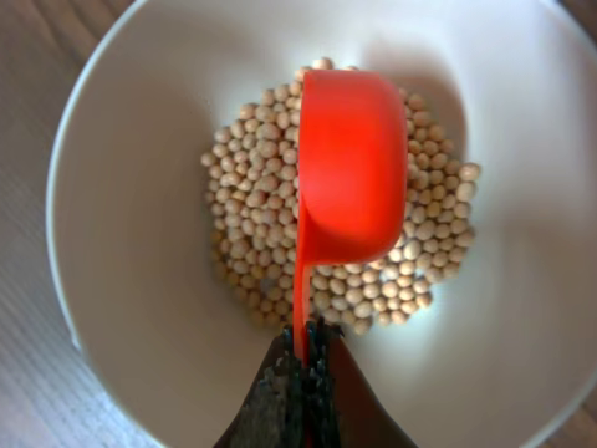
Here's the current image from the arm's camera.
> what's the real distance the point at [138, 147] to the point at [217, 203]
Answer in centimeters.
about 4.5 cm
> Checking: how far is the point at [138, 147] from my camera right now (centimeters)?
about 14.3 cm
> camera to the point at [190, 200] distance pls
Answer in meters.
about 0.173 m
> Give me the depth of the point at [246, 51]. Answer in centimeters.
about 15.2 cm
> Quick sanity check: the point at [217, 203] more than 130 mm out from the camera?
yes
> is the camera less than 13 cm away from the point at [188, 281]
no
